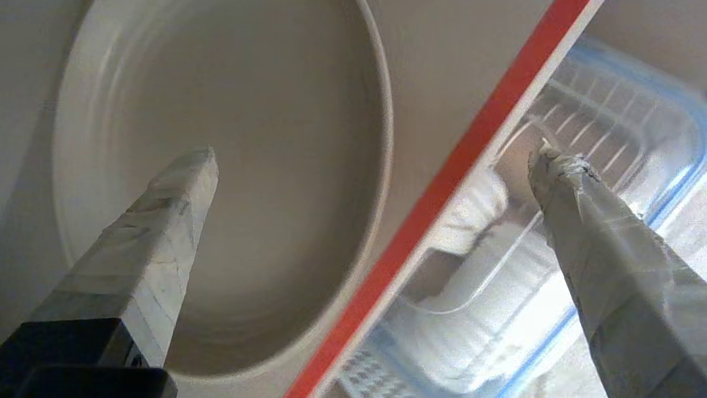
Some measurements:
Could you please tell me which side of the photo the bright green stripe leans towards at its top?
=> The stripe is actually red rather than green, and its top leans towards the right.
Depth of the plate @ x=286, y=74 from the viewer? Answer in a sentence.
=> I'd say 0.187 metres.
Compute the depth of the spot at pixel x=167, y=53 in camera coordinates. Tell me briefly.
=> Depth: 0.223 metres.
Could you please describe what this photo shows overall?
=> Two tape-wrapped gripper fingers reach into view over a pale, round dish and some clear plastic containers. A diagonal strip with a coloured edge runs between the dish and the containers. The view is close up and slightly blurry.
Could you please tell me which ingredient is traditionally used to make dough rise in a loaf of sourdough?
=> A sourdough starter
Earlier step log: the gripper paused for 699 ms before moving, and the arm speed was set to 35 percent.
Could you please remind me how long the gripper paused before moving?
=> The gripper paused for 699 ms before moving.
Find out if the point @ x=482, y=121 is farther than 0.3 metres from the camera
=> nope
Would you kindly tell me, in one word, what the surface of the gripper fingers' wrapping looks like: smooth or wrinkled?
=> Wrinkled
